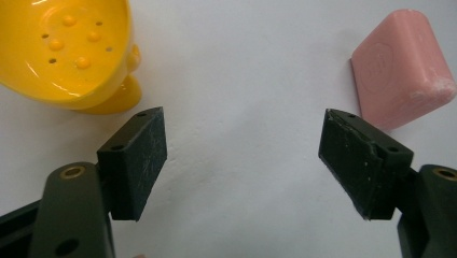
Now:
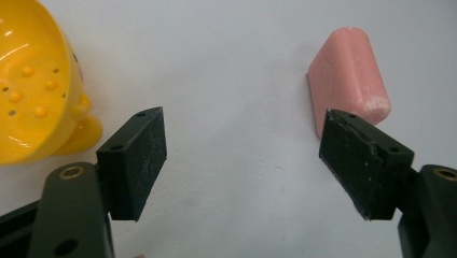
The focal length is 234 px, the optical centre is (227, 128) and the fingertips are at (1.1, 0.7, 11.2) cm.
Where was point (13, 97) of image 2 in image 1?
[54, 44]
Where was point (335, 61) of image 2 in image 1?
[394, 42]
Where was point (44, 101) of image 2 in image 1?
[87, 52]
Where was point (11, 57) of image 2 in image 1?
[52, 3]
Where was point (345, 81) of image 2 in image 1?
[407, 61]
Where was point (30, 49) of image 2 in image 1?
out of view
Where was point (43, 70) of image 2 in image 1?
[86, 21]
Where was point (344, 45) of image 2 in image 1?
[405, 26]
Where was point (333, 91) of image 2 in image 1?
[390, 72]
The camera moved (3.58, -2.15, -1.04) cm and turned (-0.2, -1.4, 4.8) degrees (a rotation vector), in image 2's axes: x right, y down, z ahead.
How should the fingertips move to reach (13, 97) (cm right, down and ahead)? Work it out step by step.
Match in image 1: (54, 44)
Lens distortion: small
Corrected for the turn = (54, 44) rotated by (0.2, 1.4, -4.8) degrees = (56, 59)
Shift in x = 56 − 13 = 43 px
Pixels from centre = 56 − 227 = -171 px
Depth = (focal length × move right − pixels from centre × move ahead) / shift = (234 × 3.58 − (-171) × (-1.04)) / 43 = (837.72 − 177.84) / 43 = 659.88 / 43 = 15.3 cm
Right of the camera = (x − centre x) × depth / focal length = (13 − 227) × 15.3 / 234 = -14.0 cm
Down from the camera = (y − centre y) × depth / focal length = (97 − 128) × 15.3 / 234 = -2.0 cm
From the fingertips = (right, down, depth) − fingertips = (-14.0, -2.0, 15.3) − (1.1, 0.7, 11.2) = (-15.1, -2.7, 4.1) cm
Between the fingers? no
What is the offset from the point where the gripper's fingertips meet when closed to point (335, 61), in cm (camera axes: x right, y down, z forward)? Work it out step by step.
Match in image 1: (394, 42)
Lens distortion: small
Corrected for the turn = (394, 42) rotated by (0.2, 1.4, -4.8) degrees = (395, 25)
Shift in x = 395 − 335 = 60 px
Pixels from centre = 395 − 227 = 168 px
Depth = (focal length × move right − pixels from centre × move ahead) / shift = (234 × 3.58 − 168 × (-1.04)) / 60 = (837.72 − (-174.72)) / 60 = 1012.44 / 60 = 16.9 cm
Right of the camera = (x − centre x) × depth / focal length = (335 − 227) × 16.9 / 234 = 7.8 cm
Down from the camera = (y − centre y) × depth / focal length = (61 − 128) × 16.9 / 234 = -4.8 cm
From the fingertips = (right, down, depth) − fingertips = (7.8, -4.8, 16.9) − (1.1, 0.7, 11.2) = (6.7, -5.5, 5.7) cm
Between the fingers? no
